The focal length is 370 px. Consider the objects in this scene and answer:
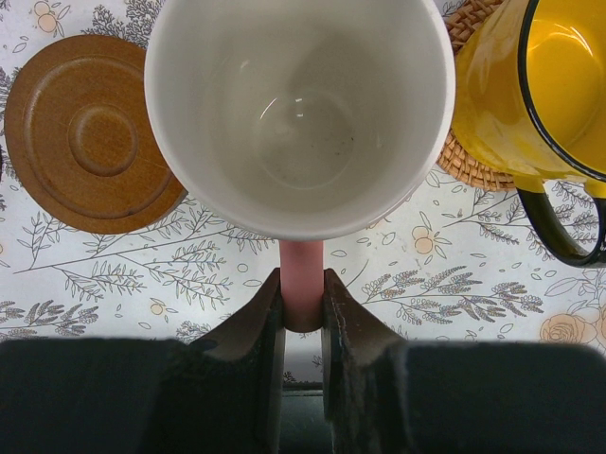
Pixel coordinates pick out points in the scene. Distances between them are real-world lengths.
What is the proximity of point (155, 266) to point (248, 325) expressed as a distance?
6.32 inches

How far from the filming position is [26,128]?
0.21 metres

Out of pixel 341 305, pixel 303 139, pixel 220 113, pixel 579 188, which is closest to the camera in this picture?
pixel 341 305

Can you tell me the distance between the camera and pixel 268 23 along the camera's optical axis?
0.386 feet

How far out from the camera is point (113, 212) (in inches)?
8.36

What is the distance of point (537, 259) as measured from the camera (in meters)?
0.22

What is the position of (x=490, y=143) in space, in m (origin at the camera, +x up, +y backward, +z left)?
(0.038, -0.159, -0.079)

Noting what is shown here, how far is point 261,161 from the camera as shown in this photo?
0.513 feet

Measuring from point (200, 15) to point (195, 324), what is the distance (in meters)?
0.18

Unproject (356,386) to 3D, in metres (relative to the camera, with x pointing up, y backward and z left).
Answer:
(-0.021, -0.050, -0.007)

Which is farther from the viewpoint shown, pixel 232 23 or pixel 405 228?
pixel 405 228

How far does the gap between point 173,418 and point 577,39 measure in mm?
240

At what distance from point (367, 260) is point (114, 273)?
157 mm

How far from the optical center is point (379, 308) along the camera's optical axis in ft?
0.75

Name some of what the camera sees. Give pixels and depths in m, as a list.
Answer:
- pink cup (298, 104): 0.153 m
- yellow cup (540, 85): 0.194 m
- brown coaster (90, 133): 0.209 m
- tan woven coaster (463, 161): 0.205 m

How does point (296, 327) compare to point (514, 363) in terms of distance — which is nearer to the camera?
point (514, 363)

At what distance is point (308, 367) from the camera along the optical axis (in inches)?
9.26

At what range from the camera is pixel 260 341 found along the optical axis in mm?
77
